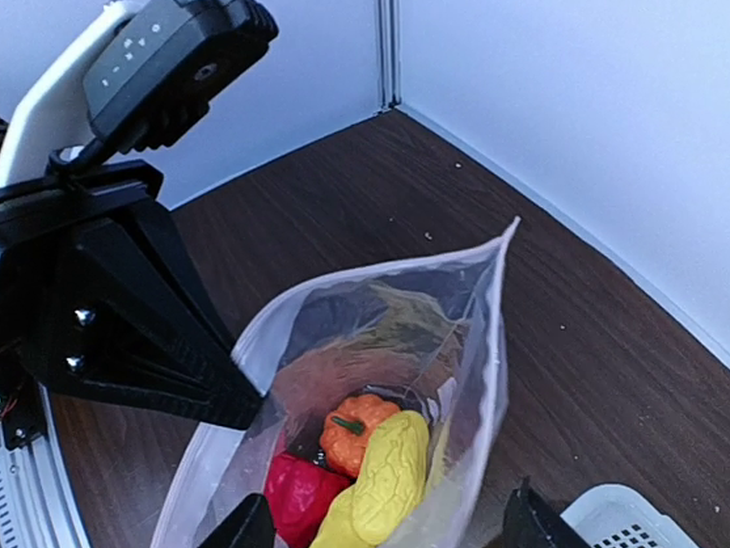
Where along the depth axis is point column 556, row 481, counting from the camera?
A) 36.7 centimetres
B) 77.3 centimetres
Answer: A
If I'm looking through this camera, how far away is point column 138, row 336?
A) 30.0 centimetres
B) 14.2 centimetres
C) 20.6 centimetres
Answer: B
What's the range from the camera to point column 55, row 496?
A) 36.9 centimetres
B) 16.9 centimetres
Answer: A
